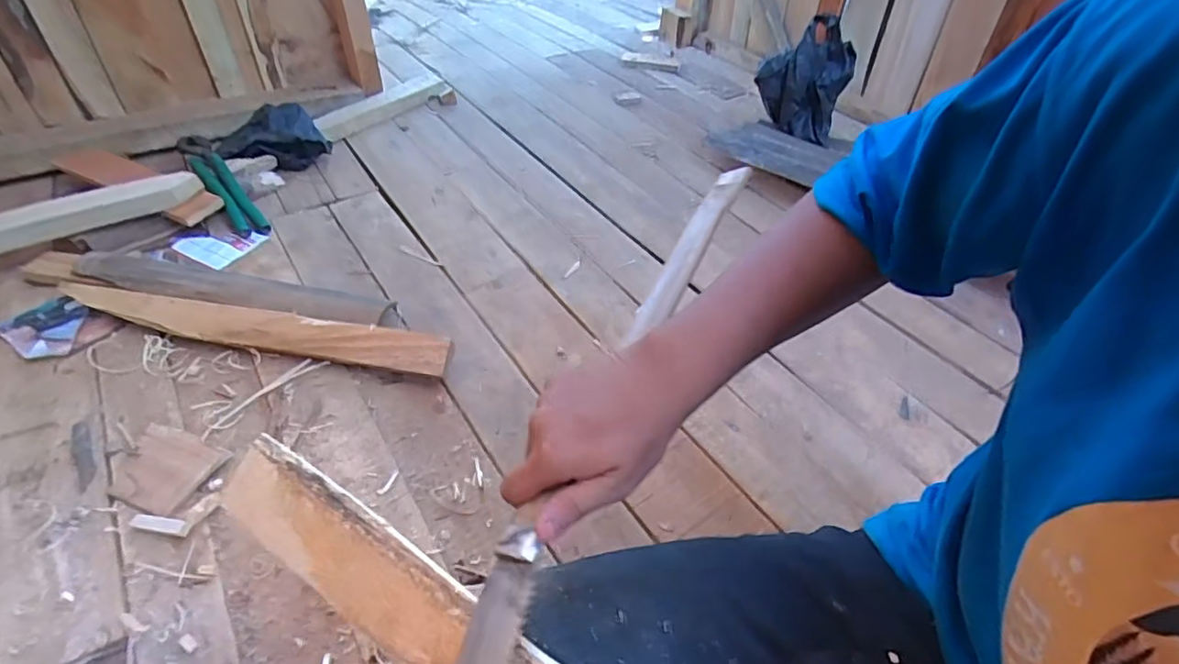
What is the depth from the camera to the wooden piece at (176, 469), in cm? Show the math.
Opposite edges: (107, 491), (230, 453)
Physical span across the line of sight ≈ 13.4 cm
Apparent span = √((230 - 107)² + (491 - 453)²) = 129 px
Focal length ≈ 580 px
Distance = focal length · physical span / apparent span = 580 · 13.4 / 129 = 60.2 cm
